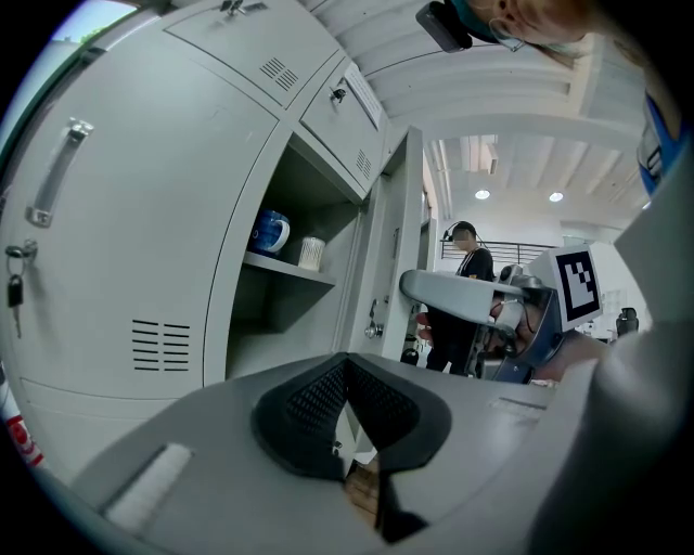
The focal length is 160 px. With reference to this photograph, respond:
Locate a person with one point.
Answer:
(476, 261)

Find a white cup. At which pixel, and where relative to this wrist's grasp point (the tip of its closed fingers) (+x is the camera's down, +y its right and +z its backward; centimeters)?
[311,252], offset (-10.8, -9.3, -27.2)

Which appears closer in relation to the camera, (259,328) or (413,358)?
(413,358)

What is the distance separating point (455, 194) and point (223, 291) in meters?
6.961

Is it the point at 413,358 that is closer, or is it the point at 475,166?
the point at 413,358

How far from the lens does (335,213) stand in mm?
476

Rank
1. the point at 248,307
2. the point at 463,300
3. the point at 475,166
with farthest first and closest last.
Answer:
the point at 475,166
the point at 248,307
the point at 463,300

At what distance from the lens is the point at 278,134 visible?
200 mm

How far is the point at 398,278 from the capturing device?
153 millimetres

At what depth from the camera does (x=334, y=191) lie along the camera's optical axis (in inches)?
15.24

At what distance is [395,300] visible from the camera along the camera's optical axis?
0.151 meters

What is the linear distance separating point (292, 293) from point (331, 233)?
0.782 feet

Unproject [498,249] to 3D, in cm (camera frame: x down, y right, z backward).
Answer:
(-88.8, 530.1, -453.4)

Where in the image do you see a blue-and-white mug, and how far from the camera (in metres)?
(270, 232), 0.289 metres

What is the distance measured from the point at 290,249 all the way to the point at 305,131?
0.394m

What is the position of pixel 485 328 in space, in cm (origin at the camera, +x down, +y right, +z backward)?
(5.5, 14.0, -13.3)

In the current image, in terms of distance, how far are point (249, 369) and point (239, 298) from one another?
14.81 inches

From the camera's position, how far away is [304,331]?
480mm

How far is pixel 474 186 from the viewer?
4251mm

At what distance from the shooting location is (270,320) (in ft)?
1.909
